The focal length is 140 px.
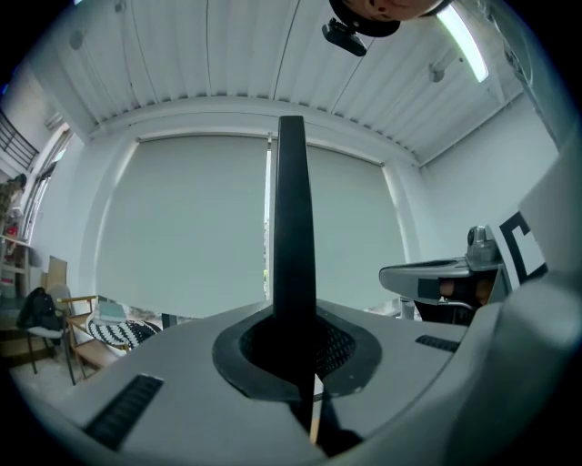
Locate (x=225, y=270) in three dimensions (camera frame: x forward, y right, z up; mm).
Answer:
(1019, -509, -317)

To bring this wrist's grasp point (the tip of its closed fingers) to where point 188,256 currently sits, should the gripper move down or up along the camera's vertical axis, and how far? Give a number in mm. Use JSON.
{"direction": "down", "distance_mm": 152}

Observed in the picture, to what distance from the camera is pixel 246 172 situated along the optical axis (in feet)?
4.219

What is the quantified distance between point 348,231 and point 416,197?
4.683 feet

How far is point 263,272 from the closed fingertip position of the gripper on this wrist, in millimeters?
1043

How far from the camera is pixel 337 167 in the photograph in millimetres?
1608

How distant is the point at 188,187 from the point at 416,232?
2.683m

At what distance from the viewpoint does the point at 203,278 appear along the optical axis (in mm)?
957

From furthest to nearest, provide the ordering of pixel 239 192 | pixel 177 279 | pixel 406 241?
pixel 406 241, pixel 239 192, pixel 177 279

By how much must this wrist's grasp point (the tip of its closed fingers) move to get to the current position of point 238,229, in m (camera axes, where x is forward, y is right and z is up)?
(1.017, -0.441, 0.064)

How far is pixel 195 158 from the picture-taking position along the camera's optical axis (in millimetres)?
1192

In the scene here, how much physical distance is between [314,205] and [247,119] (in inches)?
49.90

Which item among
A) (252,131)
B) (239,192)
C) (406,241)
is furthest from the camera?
(406,241)

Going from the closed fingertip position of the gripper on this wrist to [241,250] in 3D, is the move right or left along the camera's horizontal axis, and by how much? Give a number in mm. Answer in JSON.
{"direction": "left", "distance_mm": 405}

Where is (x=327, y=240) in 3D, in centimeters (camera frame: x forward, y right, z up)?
(130.1, 36.8, -9.4)

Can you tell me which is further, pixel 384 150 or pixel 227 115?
pixel 384 150

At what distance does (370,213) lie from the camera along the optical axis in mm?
1548

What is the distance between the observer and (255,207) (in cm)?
121.2

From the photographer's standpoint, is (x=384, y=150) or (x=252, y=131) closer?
(x=252, y=131)

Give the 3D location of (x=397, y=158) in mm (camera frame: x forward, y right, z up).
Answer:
(1809, 1820, 1220)

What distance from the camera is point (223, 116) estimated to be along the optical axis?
1.228m

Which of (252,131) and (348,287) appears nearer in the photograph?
(348,287)

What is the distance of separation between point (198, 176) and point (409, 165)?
10.651ft

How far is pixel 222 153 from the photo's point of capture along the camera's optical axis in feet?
4.194

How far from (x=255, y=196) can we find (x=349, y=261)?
3.667 ft

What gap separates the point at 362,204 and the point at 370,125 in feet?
4.241

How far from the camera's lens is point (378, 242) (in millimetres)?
1467
